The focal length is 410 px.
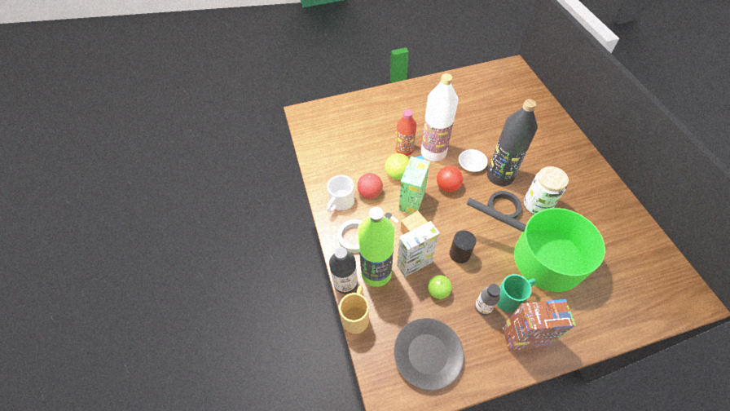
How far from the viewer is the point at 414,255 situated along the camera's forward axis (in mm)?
1059

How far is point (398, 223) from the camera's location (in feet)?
4.084

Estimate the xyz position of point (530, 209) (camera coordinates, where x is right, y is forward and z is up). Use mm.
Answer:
(504, 1244, -14)

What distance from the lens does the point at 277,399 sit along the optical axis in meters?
1.807

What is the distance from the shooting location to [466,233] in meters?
1.124

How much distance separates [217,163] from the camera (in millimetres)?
2563

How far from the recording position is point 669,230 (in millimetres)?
1189

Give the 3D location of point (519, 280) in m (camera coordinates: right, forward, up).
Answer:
(0.401, 1.062, -0.194)

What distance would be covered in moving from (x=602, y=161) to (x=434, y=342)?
2.787 ft

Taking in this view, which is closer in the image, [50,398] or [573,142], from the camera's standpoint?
[573,142]

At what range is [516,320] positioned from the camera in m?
0.963

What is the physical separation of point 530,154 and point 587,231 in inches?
14.16

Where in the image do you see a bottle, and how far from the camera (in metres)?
(439,120), 1.220 metres

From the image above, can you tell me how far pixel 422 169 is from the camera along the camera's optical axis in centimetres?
116.6

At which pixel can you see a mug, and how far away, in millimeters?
[340, 188], 1308 millimeters

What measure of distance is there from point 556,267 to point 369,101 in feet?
2.835

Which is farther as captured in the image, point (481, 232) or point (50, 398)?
point (50, 398)

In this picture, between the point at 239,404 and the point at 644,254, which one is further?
the point at 239,404

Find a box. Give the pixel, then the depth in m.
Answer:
(417, 249), 1.036 m

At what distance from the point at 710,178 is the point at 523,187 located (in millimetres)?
457
